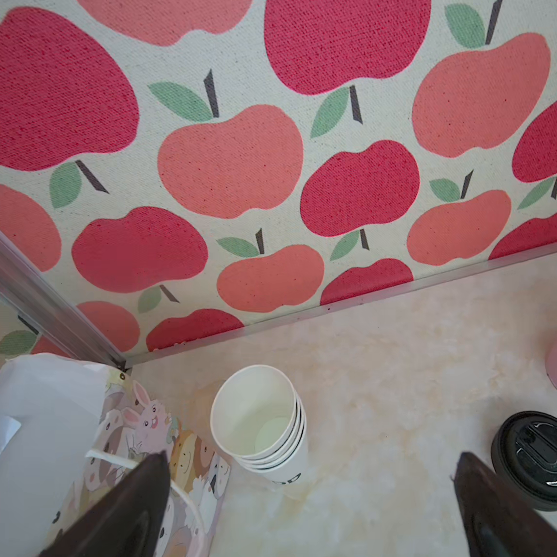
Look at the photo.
Out of reach or not: with a 50 centimetres straight-line reach from the fingertips, is the white paper cup located at x=284, y=449 out of reach? Reply YES or NO.
=> NO
Right or left — which way should the gripper go to back away from the top cup located at x=268, y=390?
=> Right
